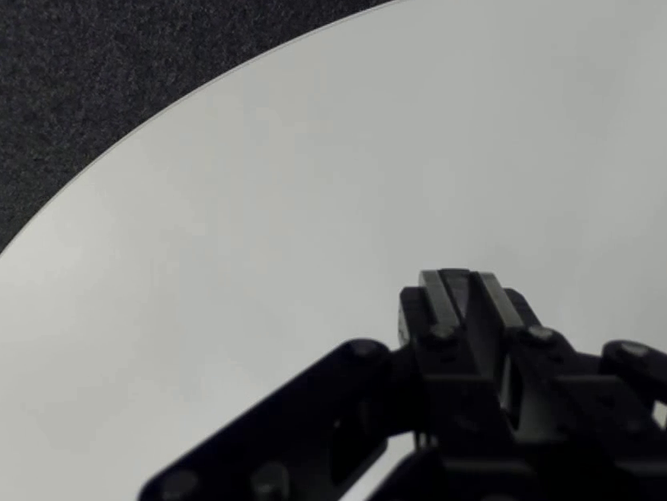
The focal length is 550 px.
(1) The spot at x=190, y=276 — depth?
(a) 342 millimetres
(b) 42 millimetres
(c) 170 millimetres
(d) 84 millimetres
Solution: (a)
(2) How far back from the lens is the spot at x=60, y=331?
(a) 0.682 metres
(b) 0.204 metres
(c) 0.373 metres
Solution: (c)
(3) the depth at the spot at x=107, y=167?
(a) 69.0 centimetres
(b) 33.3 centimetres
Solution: (b)
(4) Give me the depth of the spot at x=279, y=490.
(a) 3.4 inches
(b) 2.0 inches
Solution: (a)
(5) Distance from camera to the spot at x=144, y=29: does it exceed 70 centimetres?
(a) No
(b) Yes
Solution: (b)
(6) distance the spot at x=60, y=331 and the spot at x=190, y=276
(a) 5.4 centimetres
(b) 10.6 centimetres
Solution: (b)
